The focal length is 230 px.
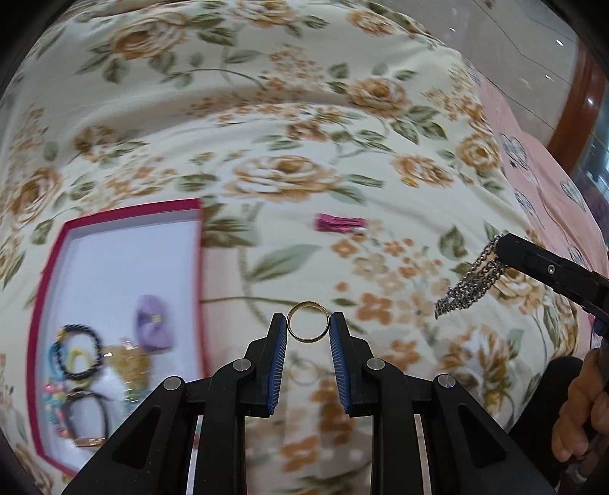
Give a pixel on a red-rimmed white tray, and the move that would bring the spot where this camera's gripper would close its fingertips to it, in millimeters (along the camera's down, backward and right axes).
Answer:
(197, 243), offset (-50, -72, -104)

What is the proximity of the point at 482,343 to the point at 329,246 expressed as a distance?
200mm

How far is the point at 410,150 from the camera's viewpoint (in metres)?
0.455

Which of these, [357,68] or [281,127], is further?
[357,68]

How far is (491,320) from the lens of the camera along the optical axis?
0.204m

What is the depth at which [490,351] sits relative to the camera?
0.178m

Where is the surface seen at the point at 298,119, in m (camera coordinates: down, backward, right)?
(-0.292, -0.425, -0.020)

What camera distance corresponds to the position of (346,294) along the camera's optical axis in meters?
0.219

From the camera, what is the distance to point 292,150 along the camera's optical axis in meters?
0.358

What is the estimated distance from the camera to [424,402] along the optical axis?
2.41 inches

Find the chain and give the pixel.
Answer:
(469, 285)

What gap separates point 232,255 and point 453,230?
291mm

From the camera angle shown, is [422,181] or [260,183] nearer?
[260,183]

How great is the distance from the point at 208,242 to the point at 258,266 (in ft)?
0.217

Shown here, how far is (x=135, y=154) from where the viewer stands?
31.1 centimetres

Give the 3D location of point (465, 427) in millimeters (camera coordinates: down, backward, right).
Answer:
(52, -47, 49)

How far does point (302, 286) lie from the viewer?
219mm

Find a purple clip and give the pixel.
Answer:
(152, 323)

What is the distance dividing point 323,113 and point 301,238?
1.205 feet

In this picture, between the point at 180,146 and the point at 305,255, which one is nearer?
the point at 305,255

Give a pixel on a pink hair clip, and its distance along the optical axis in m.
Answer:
(339,222), 0.264 m

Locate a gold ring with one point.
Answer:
[307, 340]
